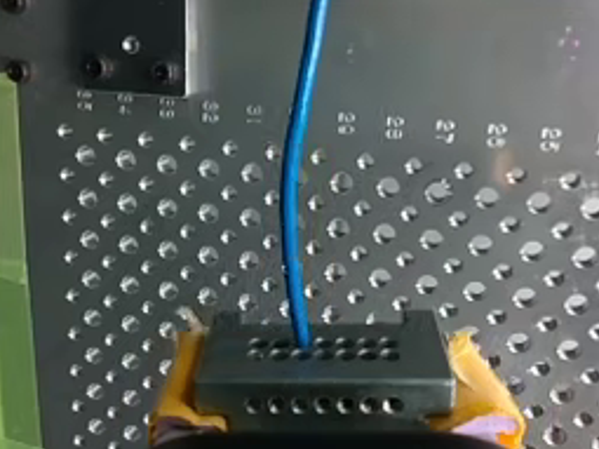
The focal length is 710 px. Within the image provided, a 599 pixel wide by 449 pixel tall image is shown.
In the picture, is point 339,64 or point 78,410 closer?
point 339,64

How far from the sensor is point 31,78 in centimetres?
32.6

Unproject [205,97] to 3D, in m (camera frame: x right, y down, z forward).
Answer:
(-0.040, -0.054, 0.306)

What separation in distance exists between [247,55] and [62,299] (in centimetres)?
15.3

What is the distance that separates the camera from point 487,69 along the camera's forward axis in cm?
27.3

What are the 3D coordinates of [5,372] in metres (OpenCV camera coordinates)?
(-0.153, 0.077, 0.370)

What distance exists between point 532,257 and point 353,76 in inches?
4.06

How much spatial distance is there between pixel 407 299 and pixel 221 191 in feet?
0.310

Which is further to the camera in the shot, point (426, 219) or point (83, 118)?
point (83, 118)

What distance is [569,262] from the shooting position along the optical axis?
0.281m

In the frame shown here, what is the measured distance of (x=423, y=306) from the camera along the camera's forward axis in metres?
0.302

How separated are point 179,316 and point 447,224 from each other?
13.3cm

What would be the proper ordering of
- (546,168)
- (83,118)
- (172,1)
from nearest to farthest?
(546,168), (172,1), (83,118)

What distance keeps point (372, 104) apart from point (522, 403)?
0.466 ft

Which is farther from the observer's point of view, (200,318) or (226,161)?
(200,318)

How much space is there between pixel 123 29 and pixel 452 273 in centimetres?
17.3

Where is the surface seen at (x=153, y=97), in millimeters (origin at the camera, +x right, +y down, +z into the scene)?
(-63, -55, 312)

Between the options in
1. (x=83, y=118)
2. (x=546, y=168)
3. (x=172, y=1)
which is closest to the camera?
(x=546, y=168)

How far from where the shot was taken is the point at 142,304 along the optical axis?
1.111ft

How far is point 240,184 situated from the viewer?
0.311m

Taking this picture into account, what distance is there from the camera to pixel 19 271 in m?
0.353

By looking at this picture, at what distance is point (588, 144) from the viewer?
0.885 feet

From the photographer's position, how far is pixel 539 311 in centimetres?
28.9
